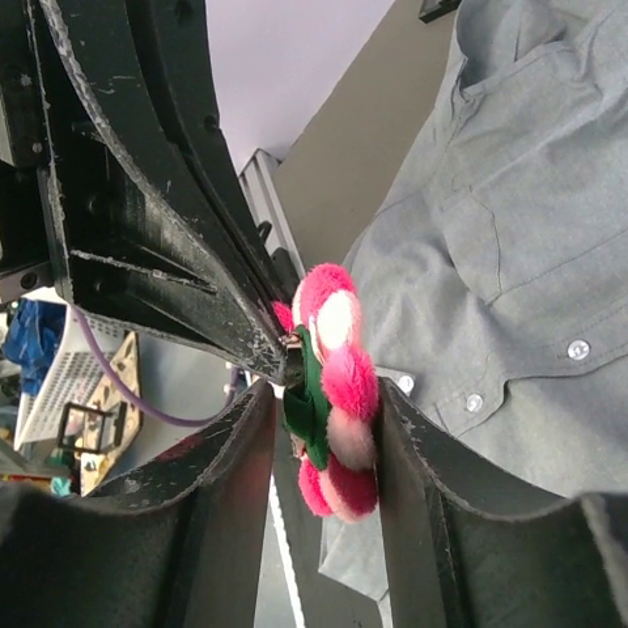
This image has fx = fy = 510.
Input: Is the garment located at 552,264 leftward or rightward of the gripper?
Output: Relative to the gripper, the garment located at 552,264 is on the right.
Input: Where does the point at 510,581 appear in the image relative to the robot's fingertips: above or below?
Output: In the image, the point at 510,581 is below the robot's fingertips.
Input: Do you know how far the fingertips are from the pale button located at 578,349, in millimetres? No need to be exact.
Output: The pale button located at 578,349 is located 197 mm from the end effector's fingertips.
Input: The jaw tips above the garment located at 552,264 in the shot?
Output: No.
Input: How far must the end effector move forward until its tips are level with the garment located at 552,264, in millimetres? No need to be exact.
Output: Measured along the approach axis, the fingertips are short of the garment located at 552,264 by 142 mm.
